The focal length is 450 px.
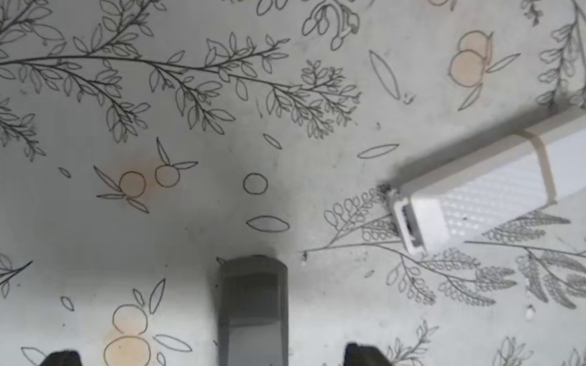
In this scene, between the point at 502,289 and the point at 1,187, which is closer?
the point at 1,187

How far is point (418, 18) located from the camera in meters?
0.12

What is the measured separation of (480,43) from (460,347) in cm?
8.3

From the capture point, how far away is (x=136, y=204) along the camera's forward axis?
0.11 m

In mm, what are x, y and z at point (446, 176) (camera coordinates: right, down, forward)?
(37, -3, 125)

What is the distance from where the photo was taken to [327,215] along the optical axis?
0.13 metres

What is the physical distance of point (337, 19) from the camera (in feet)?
0.36

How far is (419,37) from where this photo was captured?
0.383 ft

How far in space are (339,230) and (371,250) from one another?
1.1cm

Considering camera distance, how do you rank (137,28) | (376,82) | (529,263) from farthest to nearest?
(529,263), (376,82), (137,28)

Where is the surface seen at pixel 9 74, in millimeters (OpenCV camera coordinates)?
(-66, -23, 92)

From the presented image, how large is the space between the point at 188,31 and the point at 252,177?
38 mm

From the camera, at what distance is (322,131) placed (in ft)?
0.39

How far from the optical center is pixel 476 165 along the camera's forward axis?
0.409 feet

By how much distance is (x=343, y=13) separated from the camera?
10.9 cm

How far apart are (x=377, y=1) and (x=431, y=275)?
2.87 inches

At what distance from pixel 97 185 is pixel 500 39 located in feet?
0.35

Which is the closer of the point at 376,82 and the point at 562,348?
the point at 376,82

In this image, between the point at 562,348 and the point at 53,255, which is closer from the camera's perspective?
the point at 53,255

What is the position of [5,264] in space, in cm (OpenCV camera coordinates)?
(-7.3, 2.0, 10.7)

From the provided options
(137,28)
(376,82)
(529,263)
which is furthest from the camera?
(529,263)

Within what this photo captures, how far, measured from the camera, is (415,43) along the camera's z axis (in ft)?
0.38

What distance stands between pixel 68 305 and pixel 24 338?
0.049 feet
